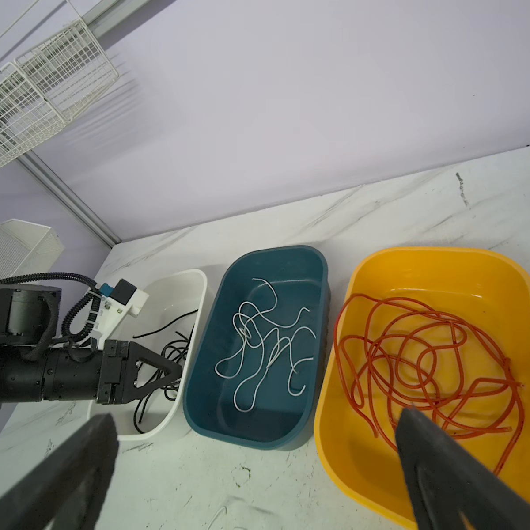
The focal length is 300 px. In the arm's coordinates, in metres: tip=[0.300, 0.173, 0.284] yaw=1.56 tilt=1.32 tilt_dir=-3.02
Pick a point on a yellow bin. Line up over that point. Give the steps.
Yellow bin: at (468, 282)
Where the gripper would land: (388, 529)
Gap right in the picture ≈ 0.152 m
Gap up in the picture ≈ 0.186 m
Picture right, in the arm's axes = (cos(yaw), sin(yaw)) = (cos(1.56), sin(1.56)) = (0.011, 1.000)
Picture up, in the arm's axes = (-sin(yaw), cos(yaw)) = (-1.000, 0.011)
Move = gap right × picture right + gap up × picture up = 0.152 × (0.011, 1.000) + 0.186 × (-1.000, 0.011) = (-0.184, 0.154) m
New position = tip + move = (0.300, 0.173) + (-0.184, 0.154) = (0.116, 0.327) m
Length of the move = √((-0.184)² + 0.154²) = 0.240 m
Lined up already (within 0.02 m)? 0.240 ≥ 0.02, so no
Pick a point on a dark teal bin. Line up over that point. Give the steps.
Dark teal bin: at (277, 425)
Where the gripper would land: (388, 529)
Gap right in the picture ≈ -0.096 m
Gap up in the picture ≈ 0.093 m
Picture right, in the arm's axes = (cos(yaw), sin(yaw)) = (cos(1.56), sin(1.56)) = (0.011, 1.000)
Picture up, in the arm's axes = (-sin(yaw), cos(yaw)) = (-1.000, 0.011)
Move = gap right × picture right + gap up × picture up = -0.096 × (0.011, 1.000) + 0.093 × (-1.000, 0.011) = (-0.094, -0.095) m
New position = tip + move = (0.300, 0.173) + (-0.094, -0.095) = (0.206, 0.078) m
Length of the move = √((-0.094)² + (-0.095)²) = 0.134 m
Lined up already (within 0.02 m)? 0.134 ≥ 0.02, so no
